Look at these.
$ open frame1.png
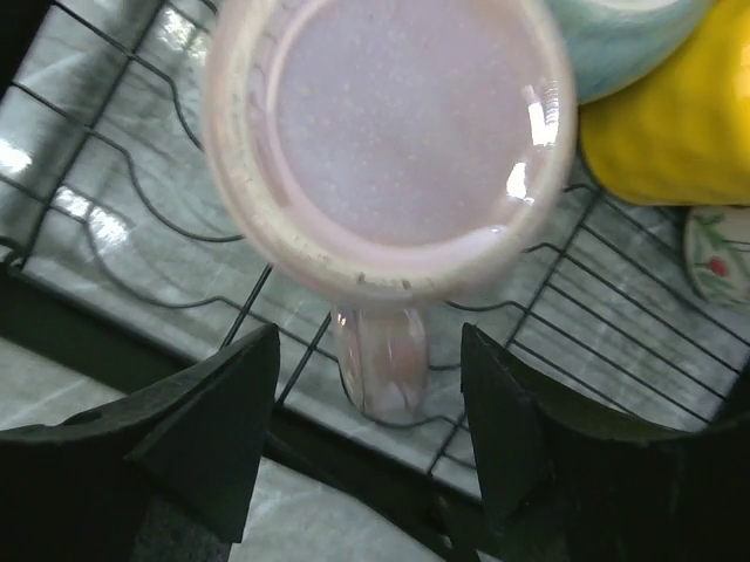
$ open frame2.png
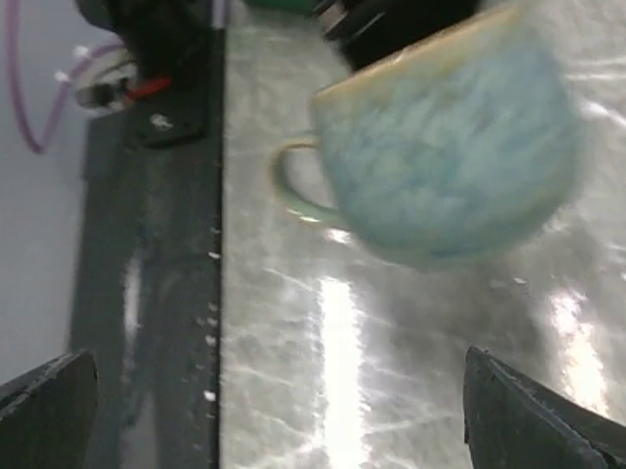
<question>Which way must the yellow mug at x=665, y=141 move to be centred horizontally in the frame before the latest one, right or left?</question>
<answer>Left.</answer>
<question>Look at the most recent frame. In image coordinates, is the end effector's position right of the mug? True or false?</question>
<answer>False.</answer>
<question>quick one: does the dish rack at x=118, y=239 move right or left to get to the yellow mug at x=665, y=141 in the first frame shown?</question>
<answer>Right.</answer>
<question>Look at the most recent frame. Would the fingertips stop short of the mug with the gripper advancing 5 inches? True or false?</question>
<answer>False.</answer>
